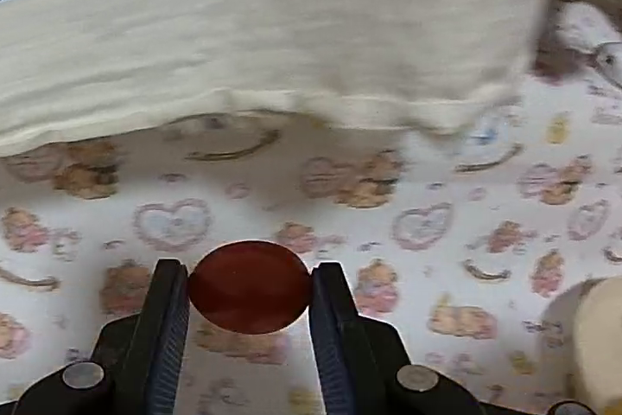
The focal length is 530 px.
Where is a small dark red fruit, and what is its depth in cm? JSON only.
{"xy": [247, 286], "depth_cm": 11.8}
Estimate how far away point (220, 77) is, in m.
0.142
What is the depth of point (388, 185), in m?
0.252
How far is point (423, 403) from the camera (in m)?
0.072
